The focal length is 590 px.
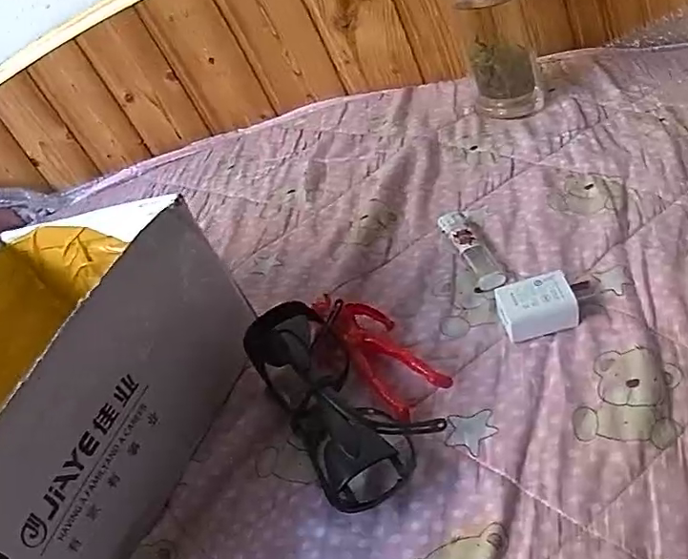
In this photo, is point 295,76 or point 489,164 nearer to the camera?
point 489,164

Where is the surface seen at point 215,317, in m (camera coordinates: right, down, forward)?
(-0.079, 0.022, 0.357)

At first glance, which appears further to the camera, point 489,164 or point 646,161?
point 489,164

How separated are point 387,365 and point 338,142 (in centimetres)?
31.4

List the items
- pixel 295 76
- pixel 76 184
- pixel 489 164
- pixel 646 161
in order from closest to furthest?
pixel 646 161, pixel 489 164, pixel 295 76, pixel 76 184

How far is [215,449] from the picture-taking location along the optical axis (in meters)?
0.332

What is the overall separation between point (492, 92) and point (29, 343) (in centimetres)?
48.0

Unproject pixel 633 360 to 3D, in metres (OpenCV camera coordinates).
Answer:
(0.155, 0.034, 0.286)

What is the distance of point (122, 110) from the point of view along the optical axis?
720 mm

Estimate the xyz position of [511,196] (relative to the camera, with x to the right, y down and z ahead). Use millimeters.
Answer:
(126, -67, 431)

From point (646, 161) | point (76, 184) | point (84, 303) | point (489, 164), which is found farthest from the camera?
point (76, 184)

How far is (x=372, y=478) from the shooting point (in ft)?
0.927

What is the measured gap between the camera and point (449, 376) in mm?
325

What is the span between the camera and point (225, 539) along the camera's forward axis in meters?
0.285

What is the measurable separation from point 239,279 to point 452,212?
0.174m

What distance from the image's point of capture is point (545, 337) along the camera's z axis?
1.061ft

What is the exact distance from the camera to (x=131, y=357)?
0.975 feet

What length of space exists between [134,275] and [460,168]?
29.2 centimetres

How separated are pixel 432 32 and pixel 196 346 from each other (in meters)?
0.472

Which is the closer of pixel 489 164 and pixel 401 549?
pixel 401 549

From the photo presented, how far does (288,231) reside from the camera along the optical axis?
49.8 centimetres

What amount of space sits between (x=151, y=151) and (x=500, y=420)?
629 millimetres

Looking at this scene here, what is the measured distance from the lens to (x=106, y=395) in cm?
28.2
